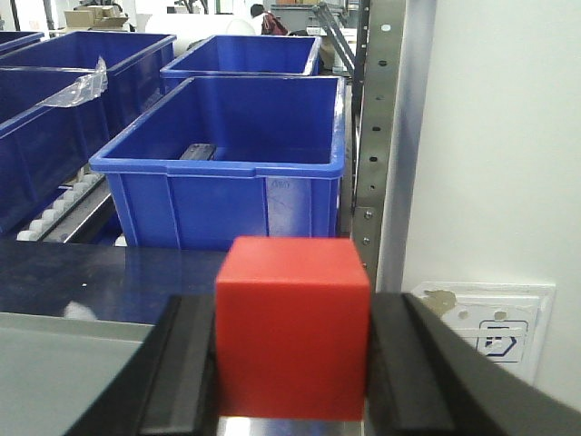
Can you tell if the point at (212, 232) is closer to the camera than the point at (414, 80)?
Yes.
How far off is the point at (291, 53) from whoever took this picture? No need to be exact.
I'd say 1392 mm.
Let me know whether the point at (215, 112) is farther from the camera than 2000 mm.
No.
